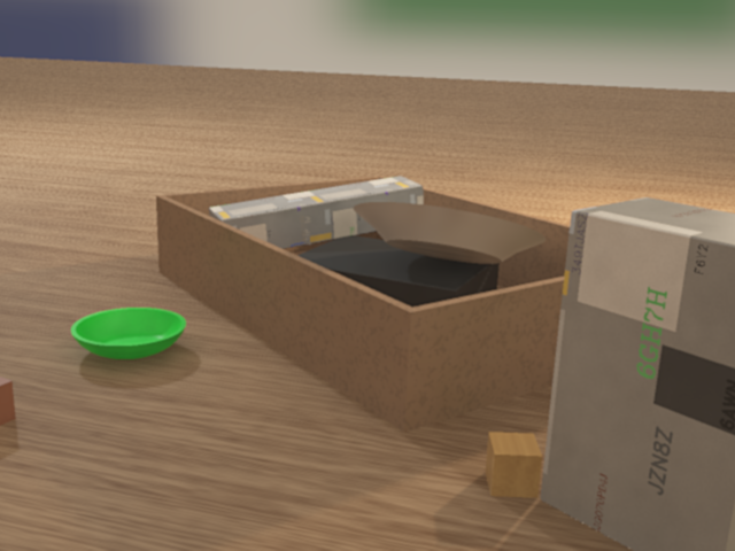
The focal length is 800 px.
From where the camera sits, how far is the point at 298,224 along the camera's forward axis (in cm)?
72.9

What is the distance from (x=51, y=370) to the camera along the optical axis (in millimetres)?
541

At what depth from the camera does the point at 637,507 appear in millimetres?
363

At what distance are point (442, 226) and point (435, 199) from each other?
233 mm

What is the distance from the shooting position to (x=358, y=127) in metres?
2.050

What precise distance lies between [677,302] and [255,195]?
533 mm

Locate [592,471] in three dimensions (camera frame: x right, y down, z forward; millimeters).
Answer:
(106, 93, 380)

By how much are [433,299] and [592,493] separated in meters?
0.253

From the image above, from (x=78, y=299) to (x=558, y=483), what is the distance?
45.4 cm

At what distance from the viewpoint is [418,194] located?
2.534 ft

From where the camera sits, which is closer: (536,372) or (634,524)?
(634,524)

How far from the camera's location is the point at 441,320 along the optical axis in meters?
0.468

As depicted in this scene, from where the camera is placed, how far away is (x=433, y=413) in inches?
19.05

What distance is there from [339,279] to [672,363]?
0.744 ft

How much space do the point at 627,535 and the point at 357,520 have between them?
0.125 m

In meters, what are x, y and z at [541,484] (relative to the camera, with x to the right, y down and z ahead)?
(0.091, 0.110, 0.423)

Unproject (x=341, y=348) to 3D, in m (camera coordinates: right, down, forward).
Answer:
(-0.017, 0.047, 0.517)

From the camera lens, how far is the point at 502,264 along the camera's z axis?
74.7 centimetres

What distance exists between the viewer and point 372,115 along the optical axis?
7.861ft
